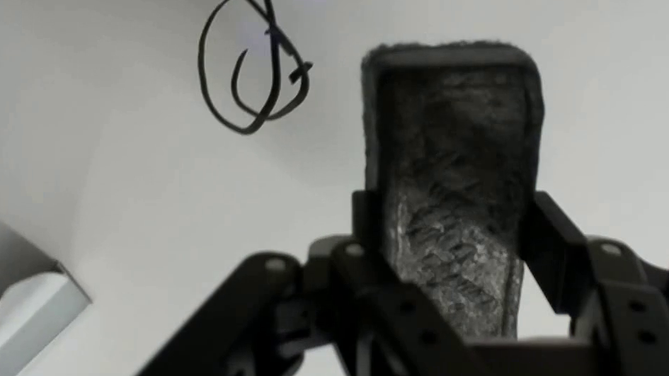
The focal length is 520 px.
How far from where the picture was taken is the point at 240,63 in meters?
0.327

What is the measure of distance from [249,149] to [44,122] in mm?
147

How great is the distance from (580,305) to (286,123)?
231mm

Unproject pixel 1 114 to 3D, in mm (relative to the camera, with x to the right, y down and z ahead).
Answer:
(-231, -51, 367)

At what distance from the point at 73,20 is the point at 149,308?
201 millimetres

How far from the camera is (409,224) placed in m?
0.149

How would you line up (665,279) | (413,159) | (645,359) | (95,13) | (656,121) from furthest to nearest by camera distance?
1. (95,13)
2. (656,121)
3. (413,159)
4. (665,279)
5. (645,359)

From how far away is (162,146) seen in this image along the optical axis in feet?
1.138

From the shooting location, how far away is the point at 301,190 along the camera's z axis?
332mm

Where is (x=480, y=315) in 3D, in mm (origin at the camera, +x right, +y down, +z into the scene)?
(45, 39, 159)

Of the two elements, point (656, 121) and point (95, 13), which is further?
point (95, 13)

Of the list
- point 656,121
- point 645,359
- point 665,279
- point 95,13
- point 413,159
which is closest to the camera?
point 645,359

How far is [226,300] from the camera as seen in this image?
0.106m

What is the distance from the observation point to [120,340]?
37.8 centimetres

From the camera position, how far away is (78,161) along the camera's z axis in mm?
360

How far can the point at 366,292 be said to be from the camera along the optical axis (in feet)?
0.335

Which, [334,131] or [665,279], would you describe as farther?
[334,131]

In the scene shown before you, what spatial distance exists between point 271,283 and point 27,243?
0.335m

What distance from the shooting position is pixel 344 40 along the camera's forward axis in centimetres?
31.1

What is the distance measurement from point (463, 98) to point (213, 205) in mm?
240

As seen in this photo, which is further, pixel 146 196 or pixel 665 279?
pixel 146 196

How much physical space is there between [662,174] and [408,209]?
213 millimetres

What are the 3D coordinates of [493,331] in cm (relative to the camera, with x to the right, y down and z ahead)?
(4.9, 4.4, 16.1)
